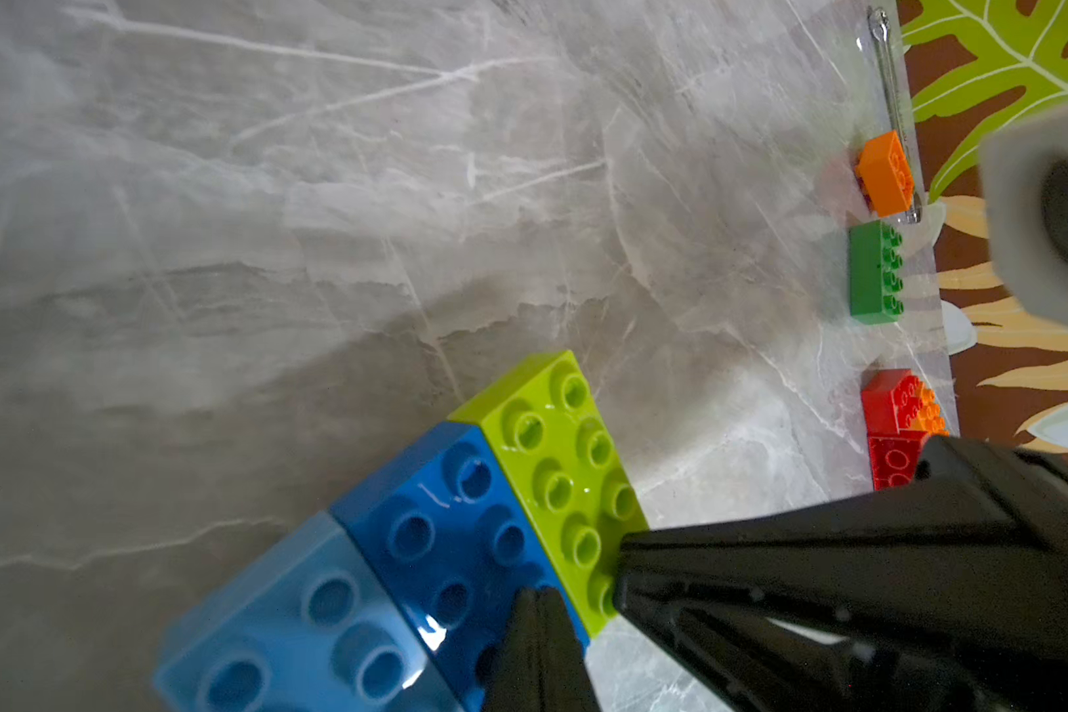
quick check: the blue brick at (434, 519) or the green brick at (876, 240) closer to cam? blue brick
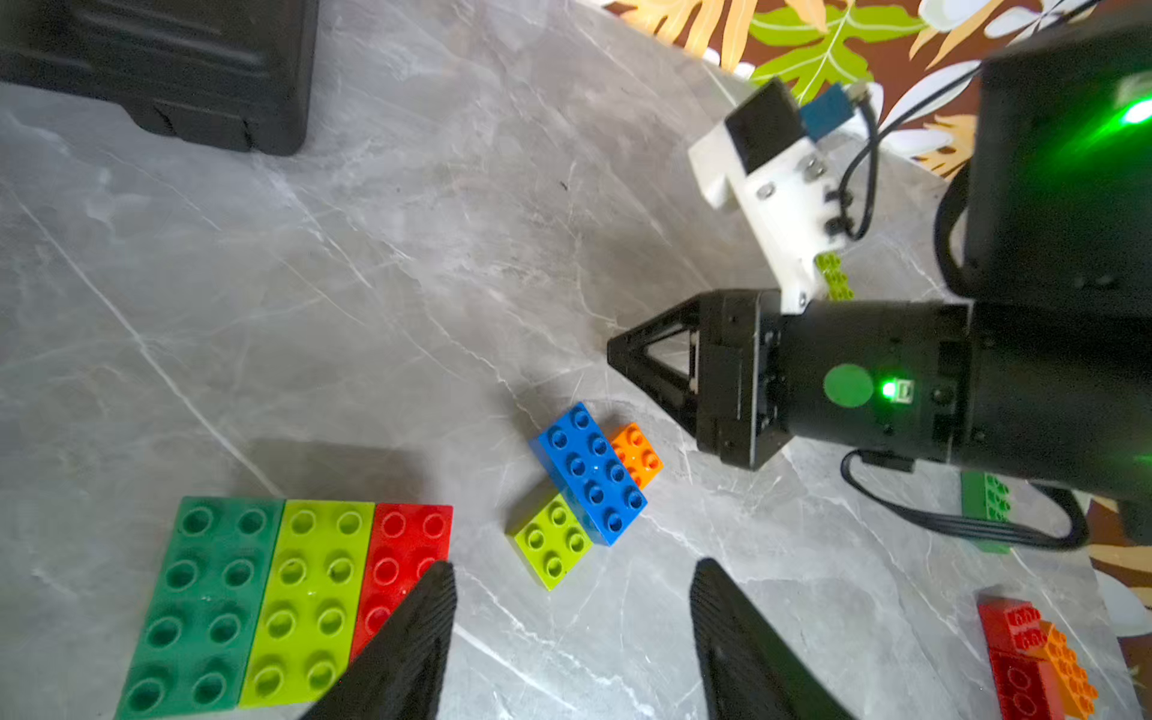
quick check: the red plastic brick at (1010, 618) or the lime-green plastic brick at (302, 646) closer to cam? lime-green plastic brick
